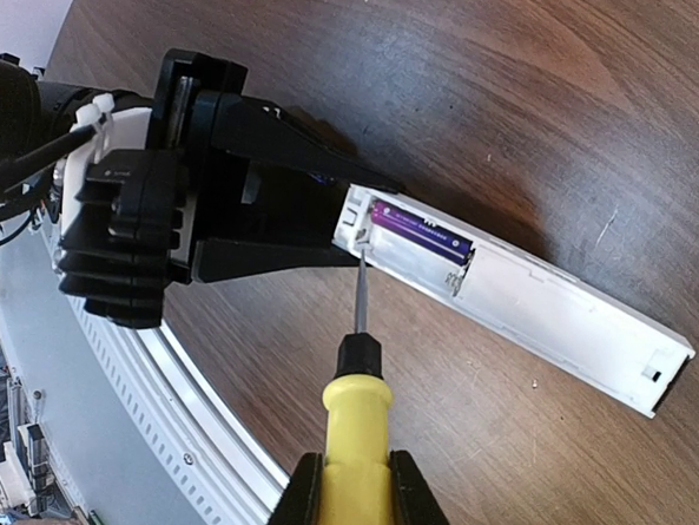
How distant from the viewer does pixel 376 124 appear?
7.16 inches

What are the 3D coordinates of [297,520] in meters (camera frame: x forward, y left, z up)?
(0.062, 0.009, -0.047)

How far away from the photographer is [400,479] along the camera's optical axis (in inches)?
2.98

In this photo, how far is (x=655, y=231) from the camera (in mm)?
126

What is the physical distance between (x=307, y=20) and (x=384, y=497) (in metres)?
0.22

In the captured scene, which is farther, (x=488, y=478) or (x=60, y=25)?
(x=60, y=25)

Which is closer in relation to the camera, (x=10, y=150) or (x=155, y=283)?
(x=155, y=283)

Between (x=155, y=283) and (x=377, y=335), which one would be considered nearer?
(x=155, y=283)

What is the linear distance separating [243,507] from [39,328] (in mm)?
414

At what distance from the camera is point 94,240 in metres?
0.07

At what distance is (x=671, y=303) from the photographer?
12.5cm

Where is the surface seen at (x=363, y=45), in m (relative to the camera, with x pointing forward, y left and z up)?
(0.181, -0.007, 0.109)

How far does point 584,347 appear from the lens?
122mm

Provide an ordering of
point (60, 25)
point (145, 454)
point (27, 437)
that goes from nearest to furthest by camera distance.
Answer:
point (145, 454) < point (60, 25) < point (27, 437)

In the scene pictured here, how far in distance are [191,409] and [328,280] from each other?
6.40 inches

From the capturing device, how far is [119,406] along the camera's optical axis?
0.33 metres

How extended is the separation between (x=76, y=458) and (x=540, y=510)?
0.58 metres

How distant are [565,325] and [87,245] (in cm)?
14.2

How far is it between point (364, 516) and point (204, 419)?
232 mm

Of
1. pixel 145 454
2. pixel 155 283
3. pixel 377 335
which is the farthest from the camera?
pixel 145 454

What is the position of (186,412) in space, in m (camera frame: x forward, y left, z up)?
(0.275, 0.124, -0.115)

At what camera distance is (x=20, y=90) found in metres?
0.11

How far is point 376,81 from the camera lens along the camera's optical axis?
7.08 inches
